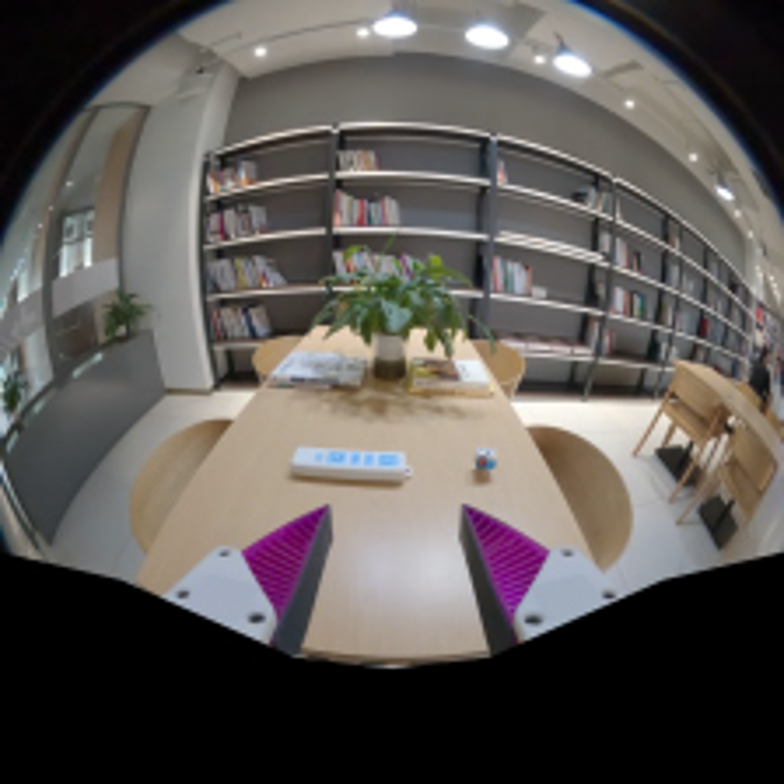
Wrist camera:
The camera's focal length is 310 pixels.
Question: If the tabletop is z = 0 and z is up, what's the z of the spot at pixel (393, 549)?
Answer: 0.0 centimetres

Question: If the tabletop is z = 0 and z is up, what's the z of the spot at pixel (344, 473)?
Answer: 2.1 centimetres

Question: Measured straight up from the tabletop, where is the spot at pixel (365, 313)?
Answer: 21.4 centimetres

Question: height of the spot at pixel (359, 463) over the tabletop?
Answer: 3.2 centimetres

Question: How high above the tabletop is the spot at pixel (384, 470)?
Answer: 2.9 centimetres

